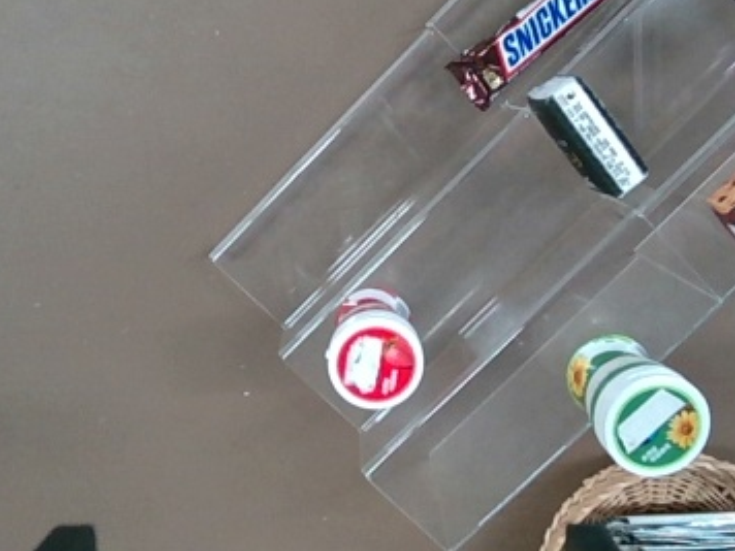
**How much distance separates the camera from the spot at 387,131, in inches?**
around 23.0 inches

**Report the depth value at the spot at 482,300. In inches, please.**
around 23.9 inches

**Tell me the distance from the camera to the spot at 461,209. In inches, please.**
around 23.4 inches

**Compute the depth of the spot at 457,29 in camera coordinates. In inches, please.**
around 22.4 inches

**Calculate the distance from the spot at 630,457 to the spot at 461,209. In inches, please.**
around 10.0 inches

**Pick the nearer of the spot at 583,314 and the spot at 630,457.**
the spot at 630,457

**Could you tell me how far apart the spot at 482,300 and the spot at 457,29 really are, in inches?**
around 7.7 inches

